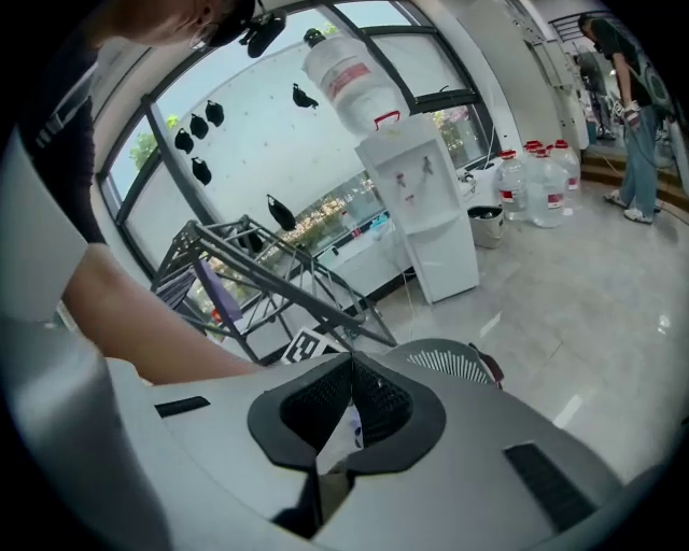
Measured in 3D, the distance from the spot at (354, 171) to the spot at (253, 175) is 72.0 cm.
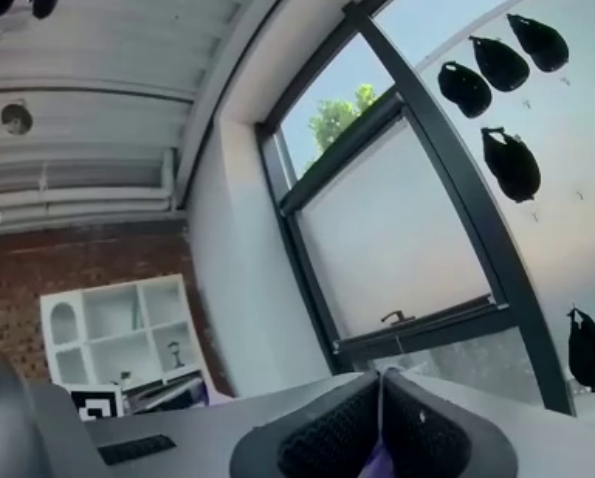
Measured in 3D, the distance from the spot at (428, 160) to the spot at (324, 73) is 85.8 cm.
